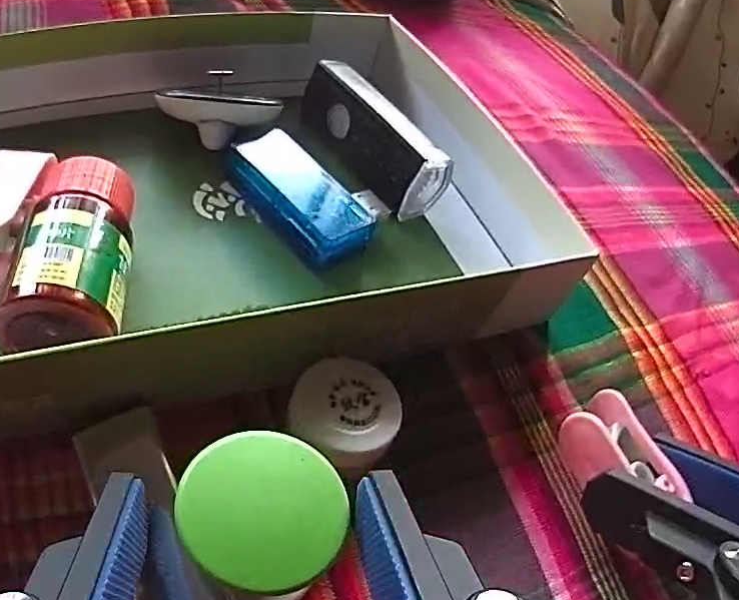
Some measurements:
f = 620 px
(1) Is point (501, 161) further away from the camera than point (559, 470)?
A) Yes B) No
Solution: A
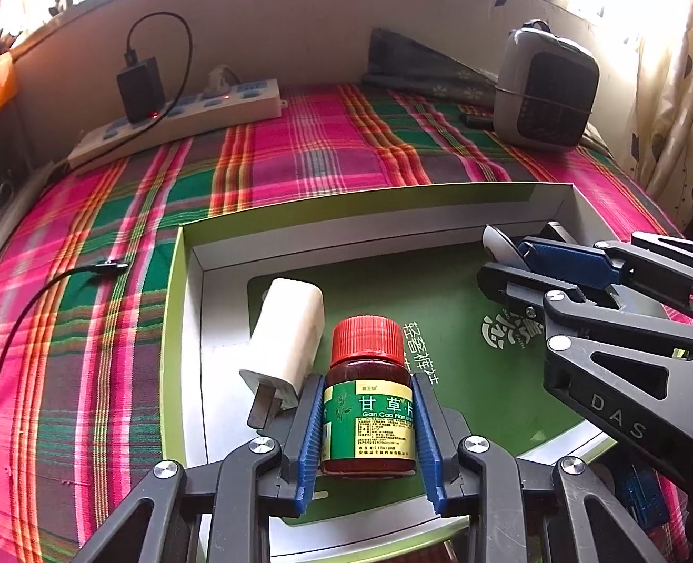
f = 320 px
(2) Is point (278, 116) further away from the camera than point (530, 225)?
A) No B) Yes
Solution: B
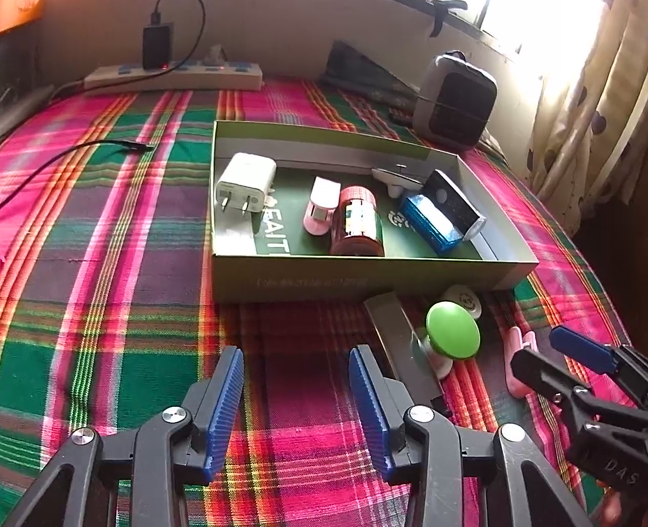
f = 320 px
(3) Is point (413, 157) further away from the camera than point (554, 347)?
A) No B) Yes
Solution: B
